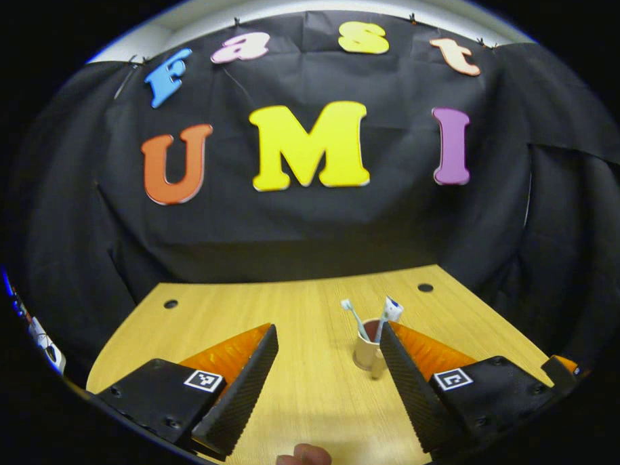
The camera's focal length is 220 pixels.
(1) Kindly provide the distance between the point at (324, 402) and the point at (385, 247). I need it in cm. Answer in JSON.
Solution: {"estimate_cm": 43.5}
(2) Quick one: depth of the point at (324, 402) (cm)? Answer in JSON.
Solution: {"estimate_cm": 22.5}
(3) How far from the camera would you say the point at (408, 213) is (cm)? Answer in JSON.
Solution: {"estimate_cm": 50.1}
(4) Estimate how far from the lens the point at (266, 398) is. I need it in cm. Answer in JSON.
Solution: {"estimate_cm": 23.9}
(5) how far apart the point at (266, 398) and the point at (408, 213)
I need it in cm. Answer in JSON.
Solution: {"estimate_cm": 54.2}
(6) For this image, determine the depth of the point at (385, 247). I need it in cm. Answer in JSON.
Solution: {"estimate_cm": 53.8}
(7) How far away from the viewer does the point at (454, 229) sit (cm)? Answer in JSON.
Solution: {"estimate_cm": 51.9}
